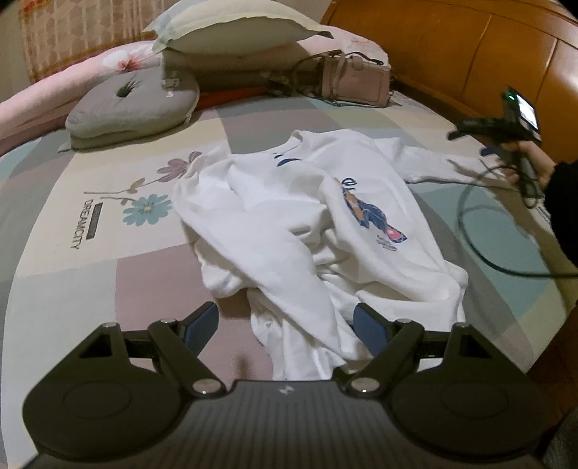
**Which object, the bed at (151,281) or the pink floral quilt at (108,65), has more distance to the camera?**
pink floral quilt

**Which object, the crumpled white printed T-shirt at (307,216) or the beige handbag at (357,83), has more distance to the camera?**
beige handbag

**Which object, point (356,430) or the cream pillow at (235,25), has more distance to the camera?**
cream pillow at (235,25)

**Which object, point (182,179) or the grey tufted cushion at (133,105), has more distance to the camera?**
grey tufted cushion at (133,105)

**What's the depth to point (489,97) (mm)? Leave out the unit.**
554

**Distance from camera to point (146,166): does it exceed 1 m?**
No

